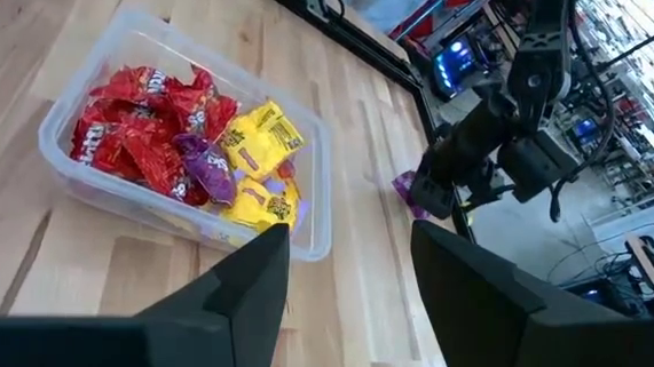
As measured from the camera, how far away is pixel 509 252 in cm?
283.0

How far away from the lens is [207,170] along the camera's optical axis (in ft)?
0.921

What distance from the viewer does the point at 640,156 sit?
3.921 m

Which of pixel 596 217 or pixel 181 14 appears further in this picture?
pixel 596 217

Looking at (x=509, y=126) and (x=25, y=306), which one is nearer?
(x=25, y=306)

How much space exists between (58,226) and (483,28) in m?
3.702

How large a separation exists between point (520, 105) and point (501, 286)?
1.397 ft

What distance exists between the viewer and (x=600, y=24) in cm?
345.2

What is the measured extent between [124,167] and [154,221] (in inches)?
2.35

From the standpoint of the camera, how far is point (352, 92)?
660 mm

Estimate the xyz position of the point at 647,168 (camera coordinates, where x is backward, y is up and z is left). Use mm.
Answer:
(-3892, 155, -3311)

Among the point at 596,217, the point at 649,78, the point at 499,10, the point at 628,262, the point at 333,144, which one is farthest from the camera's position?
the point at 596,217

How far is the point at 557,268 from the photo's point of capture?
10.602 feet

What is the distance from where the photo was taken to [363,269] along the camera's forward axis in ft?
1.485

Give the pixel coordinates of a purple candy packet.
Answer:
(406, 188)

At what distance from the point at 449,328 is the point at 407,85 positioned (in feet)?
2.624

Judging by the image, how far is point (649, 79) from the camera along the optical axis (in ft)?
12.196

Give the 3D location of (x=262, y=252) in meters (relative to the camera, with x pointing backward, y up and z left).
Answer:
(-0.081, -0.015, 0.014)
